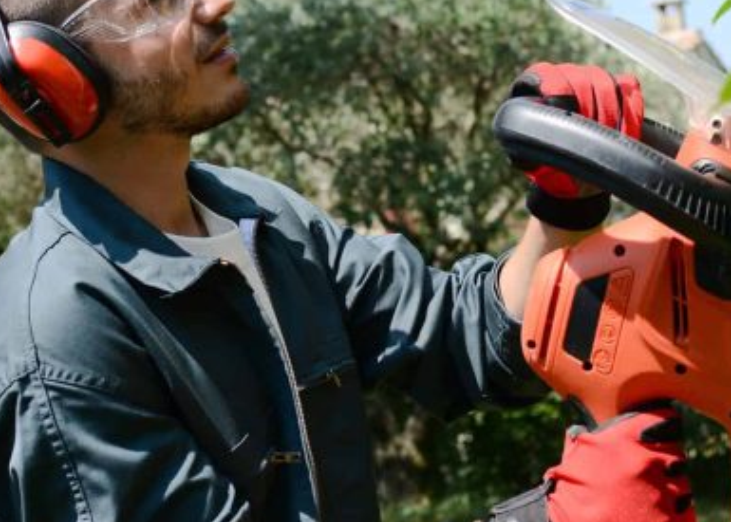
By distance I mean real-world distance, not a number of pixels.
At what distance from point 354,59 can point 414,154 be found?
0.75 metres

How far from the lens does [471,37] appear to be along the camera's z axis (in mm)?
10047

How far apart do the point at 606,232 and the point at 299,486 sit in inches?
23.7

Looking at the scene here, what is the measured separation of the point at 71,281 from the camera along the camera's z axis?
1881mm

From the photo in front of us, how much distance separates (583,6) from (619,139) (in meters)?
0.27

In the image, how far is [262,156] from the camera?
391 inches

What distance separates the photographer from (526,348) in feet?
5.78

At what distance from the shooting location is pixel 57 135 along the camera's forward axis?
82.0 inches

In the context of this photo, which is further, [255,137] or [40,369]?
[255,137]

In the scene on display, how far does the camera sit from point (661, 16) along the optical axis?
18.7m

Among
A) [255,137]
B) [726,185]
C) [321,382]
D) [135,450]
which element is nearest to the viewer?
[726,185]

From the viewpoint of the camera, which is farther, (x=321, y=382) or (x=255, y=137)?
(x=255, y=137)

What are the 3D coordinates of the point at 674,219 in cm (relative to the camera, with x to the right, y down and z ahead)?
(31, -4, 150)

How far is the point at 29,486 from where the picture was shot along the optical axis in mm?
1771

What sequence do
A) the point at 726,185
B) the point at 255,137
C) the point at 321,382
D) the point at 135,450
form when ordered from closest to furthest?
1. the point at 726,185
2. the point at 135,450
3. the point at 321,382
4. the point at 255,137

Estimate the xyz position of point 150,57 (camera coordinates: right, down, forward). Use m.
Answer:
(-0.30, -0.29, 2.13)

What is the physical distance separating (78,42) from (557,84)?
2.34 ft

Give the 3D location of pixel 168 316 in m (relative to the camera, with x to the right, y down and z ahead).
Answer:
(-0.26, 0.07, 1.97)

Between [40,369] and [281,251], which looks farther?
[281,251]

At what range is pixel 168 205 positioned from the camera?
7.25 feet

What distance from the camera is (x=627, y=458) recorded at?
1.63 metres

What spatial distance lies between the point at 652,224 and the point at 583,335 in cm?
15

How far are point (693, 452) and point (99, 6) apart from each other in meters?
9.73
